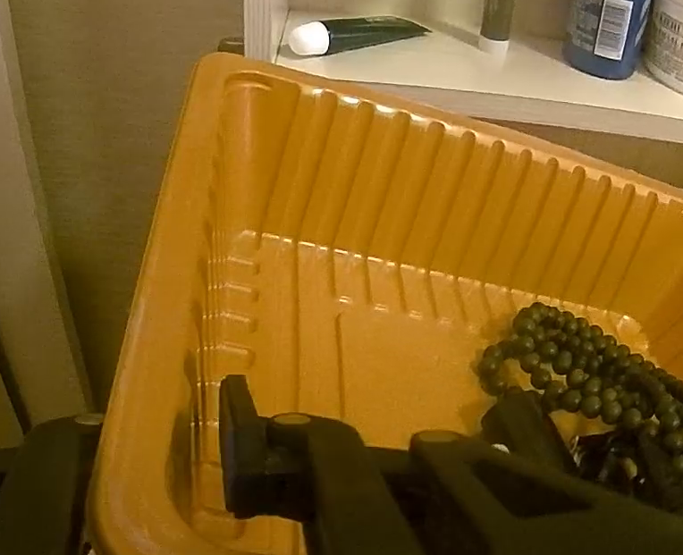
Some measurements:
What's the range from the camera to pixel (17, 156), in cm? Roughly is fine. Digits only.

36

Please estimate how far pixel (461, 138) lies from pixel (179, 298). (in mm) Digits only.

171

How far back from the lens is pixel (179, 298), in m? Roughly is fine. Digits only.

0.13

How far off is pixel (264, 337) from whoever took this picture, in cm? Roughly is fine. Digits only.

23

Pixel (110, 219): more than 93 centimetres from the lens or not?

no

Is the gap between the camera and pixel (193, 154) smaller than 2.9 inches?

no

